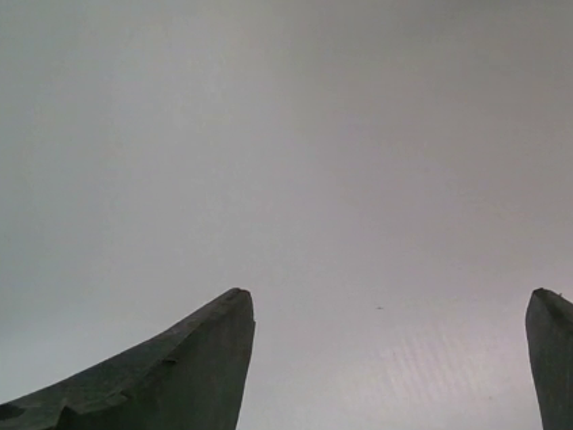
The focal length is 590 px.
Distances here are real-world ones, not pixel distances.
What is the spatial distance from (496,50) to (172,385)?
16.8cm

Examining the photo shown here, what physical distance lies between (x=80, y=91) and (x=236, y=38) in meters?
0.10

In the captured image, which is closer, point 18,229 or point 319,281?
point 319,281

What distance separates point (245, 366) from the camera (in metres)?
0.14

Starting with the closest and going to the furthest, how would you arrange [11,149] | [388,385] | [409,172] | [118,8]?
1. [409,172]
2. [388,385]
3. [118,8]
4. [11,149]

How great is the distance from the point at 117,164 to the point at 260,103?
0.318 ft

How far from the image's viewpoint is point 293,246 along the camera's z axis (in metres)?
0.28

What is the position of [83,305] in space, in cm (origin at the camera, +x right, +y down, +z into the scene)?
(-11.7, 5.4, 36.9)

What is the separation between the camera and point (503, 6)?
0.660ft

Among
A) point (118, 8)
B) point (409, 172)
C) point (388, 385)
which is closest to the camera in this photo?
point (409, 172)

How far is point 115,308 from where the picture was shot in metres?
0.35

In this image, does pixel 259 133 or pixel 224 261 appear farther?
pixel 224 261

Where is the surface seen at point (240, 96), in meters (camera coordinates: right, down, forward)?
(-0.019, -0.053, 0.272)

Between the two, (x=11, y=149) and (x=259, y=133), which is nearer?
(x=259, y=133)

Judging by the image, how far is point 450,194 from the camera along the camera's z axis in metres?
0.23

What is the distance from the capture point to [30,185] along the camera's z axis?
0.36 metres

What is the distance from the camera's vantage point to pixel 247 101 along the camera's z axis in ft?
0.89

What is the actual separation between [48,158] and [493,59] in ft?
0.82

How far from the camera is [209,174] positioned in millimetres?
293

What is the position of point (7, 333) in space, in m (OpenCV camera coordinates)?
(-0.179, 0.078, 0.418)

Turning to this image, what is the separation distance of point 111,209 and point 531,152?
0.22m

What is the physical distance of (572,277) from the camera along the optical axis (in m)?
0.21

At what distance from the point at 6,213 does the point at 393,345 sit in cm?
25.3
